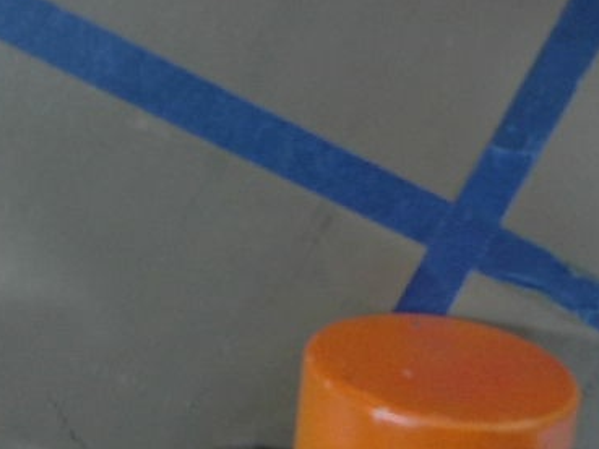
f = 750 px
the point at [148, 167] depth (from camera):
5.6 inches.
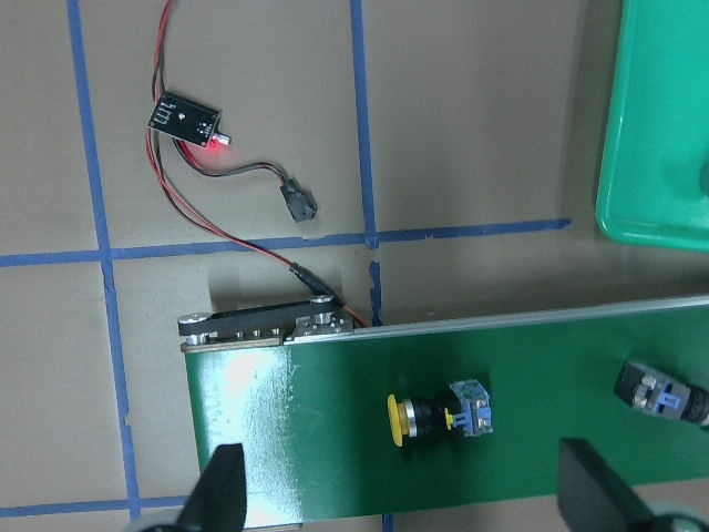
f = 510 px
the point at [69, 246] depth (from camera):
18.0 inches.
